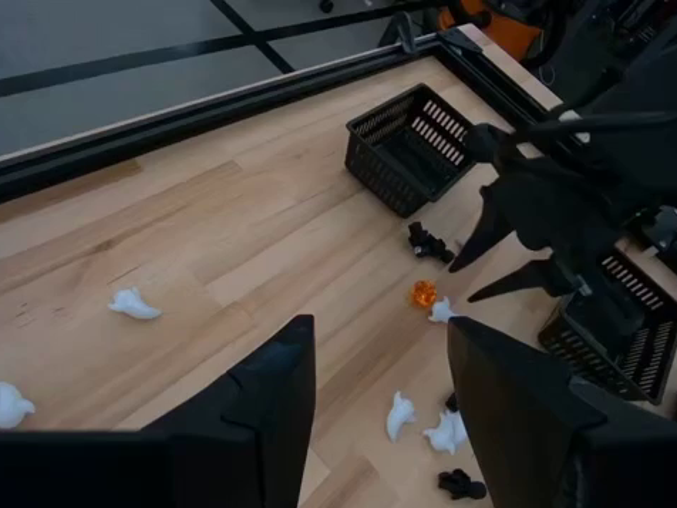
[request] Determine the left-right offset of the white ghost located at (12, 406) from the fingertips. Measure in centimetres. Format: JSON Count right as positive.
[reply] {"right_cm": -20.2}
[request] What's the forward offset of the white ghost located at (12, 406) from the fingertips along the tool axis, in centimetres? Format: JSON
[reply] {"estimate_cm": 11.8}
